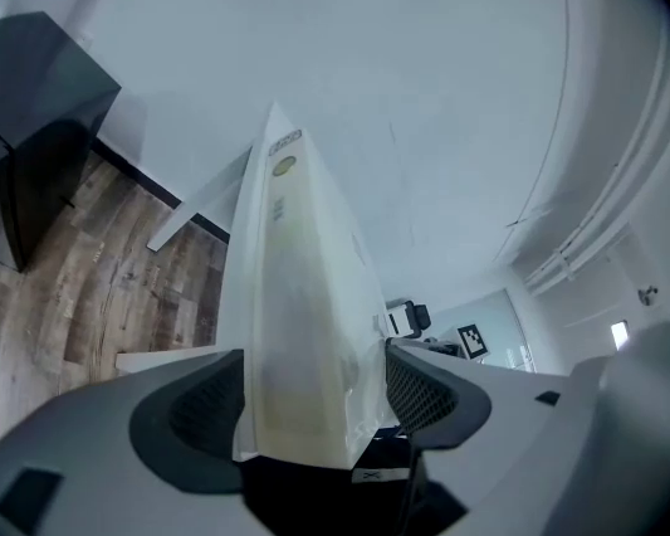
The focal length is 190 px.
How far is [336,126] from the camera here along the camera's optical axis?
0.615m

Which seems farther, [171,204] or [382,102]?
[171,204]

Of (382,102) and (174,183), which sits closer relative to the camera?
(382,102)

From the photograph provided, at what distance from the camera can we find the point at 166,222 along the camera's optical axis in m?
0.556

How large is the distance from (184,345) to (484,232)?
2.191m

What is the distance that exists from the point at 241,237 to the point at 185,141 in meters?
0.829

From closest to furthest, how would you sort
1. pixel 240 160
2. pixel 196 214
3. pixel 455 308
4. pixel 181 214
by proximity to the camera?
pixel 240 160
pixel 181 214
pixel 196 214
pixel 455 308

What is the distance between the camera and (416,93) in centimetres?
52.5

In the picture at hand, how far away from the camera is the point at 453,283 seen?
235.4 cm

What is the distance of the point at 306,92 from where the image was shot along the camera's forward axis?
1.607 feet

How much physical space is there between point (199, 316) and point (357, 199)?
996 mm

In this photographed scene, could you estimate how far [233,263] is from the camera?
0.372 feet

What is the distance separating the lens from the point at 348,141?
0.677m

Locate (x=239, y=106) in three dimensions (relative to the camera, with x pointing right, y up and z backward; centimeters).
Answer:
(-32.8, 57.0, -48.6)

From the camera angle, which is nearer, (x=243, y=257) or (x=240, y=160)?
(x=243, y=257)

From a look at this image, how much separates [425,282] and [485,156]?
1541 millimetres

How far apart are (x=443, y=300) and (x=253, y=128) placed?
3.019 m

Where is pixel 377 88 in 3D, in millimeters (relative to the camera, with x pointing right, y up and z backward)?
(165, 626, -506)

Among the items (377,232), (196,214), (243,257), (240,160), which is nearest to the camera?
(243,257)

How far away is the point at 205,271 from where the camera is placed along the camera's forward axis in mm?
889

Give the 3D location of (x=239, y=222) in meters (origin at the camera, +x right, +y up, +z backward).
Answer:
(-0.069, 0.033, -0.125)

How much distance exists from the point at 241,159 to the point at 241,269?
0.458 m

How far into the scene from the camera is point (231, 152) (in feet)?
2.083
